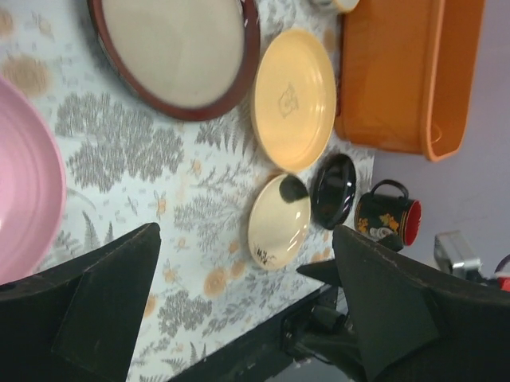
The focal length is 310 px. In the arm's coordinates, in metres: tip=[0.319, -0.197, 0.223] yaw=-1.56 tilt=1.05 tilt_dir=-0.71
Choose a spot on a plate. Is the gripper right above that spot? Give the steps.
Plate: pixel (295, 89)
Spot straight below the gripper: (80, 188)
Error right in the picture: about 0.309 m
Error up in the picture: about 0.121 m
Picture right, in the arm's axes = (cos(yaw), sin(yaw)) = (cos(-1.56), sin(-1.56)) = (0.011, -1.000)
Picture up, in the arm's axes = (-sin(yaw), cos(yaw)) = (1.000, 0.011)
Move = error right * picture right + error up * picture up = 0.309 * (0.011, -1.000) + 0.121 * (1.000, 0.011) = (0.124, -0.308) m
New position = tip + move = (0.319, -0.197) + (0.124, -0.308) = (0.443, -0.505) m
Distance to move = sqrt(0.124^2 + (-0.308)^2) = 0.332 m
Lined up (within 0.02 m)? 0.332 >= 0.02, so no
